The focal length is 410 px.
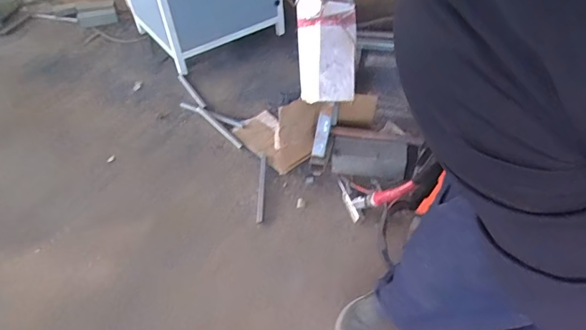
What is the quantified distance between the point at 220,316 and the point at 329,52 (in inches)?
43.67

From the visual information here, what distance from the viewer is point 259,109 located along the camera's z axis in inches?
91.04

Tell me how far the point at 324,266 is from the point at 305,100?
2.248 feet

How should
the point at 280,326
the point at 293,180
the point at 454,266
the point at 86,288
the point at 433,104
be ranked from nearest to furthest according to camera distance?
the point at 433,104 → the point at 454,266 → the point at 280,326 → the point at 86,288 → the point at 293,180

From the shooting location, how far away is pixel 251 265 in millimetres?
1606

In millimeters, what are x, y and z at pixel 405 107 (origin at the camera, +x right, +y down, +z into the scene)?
(635, -325, 2288)

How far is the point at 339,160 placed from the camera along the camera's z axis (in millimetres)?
1808

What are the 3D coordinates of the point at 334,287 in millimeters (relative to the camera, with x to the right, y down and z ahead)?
(156, 463, 1539)

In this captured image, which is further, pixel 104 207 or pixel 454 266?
pixel 104 207

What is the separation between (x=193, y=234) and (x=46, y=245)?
57.2 cm

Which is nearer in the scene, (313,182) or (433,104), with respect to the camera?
(433,104)

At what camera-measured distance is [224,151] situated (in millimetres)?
2060

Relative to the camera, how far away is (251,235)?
1.695 m

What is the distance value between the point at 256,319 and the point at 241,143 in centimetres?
93.2

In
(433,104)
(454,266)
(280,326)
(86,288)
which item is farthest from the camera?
(86,288)

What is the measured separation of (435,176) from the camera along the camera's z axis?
58.05 inches

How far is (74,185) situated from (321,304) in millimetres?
1234

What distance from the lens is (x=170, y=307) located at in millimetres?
1485

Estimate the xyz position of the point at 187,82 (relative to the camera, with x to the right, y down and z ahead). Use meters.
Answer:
(-0.655, -0.513, 2.521)

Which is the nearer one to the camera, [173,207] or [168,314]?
[168,314]

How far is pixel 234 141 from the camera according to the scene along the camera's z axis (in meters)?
2.112

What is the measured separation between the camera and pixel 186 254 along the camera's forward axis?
5.716 ft

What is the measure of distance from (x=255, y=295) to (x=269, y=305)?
66mm
